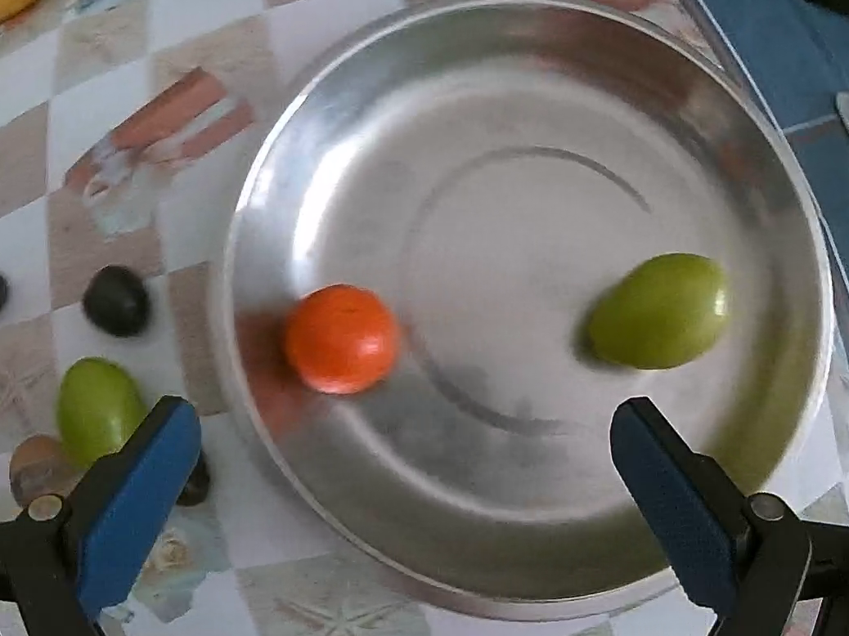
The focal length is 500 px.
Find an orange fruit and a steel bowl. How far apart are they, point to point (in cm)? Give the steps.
Orange fruit: at (343, 338), depth ≈ 15.6 cm
Steel bowl: at (483, 164), depth ≈ 20.1 cm
Difference in the image plane ≈ 8.2 cm
Depth difference = 20.1 − 15.6 = 4.5 cm
Distance = √(difference in the image plane² + depth difference²) = √(8.2² + 4.5²) = 9.4 cm
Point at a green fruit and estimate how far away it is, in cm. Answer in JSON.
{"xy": [665, 311], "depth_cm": 15.1}
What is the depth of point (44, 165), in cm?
21.2
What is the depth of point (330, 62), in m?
0.18
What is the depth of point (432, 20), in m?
0.18
